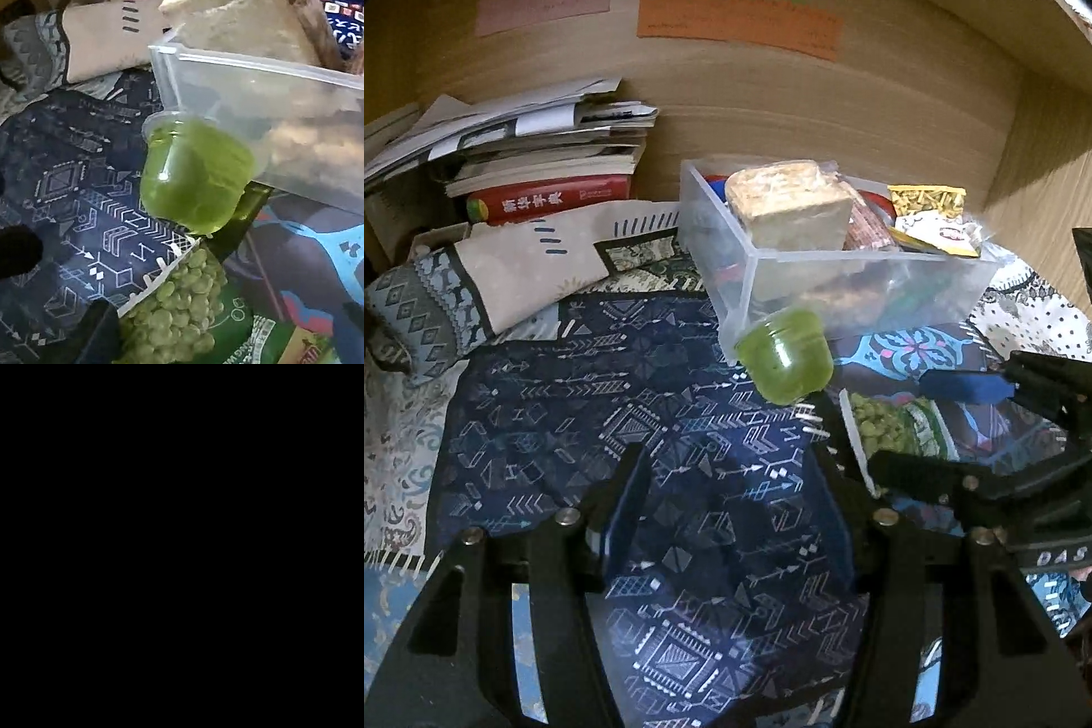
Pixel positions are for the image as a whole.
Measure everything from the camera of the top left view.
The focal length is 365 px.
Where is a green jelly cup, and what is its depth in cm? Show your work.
Location: (195, 170)
Endpoints: (166, 221), (211, 122)
Size in the image = √((211 - 166)² + (221 - 122)²) = 109 px
True size ≈ 4.4 cm
Depth = focal length × true size / size in the image = 365 × 4.4 / 109 = 14.7 cm
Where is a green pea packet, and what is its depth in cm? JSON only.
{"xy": [221, 359], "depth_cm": 10.7}
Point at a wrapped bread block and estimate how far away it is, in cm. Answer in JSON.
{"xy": [245, 11], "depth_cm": 11.2}
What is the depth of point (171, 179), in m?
0.143
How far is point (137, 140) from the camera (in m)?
0.219
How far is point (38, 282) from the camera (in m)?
0.154
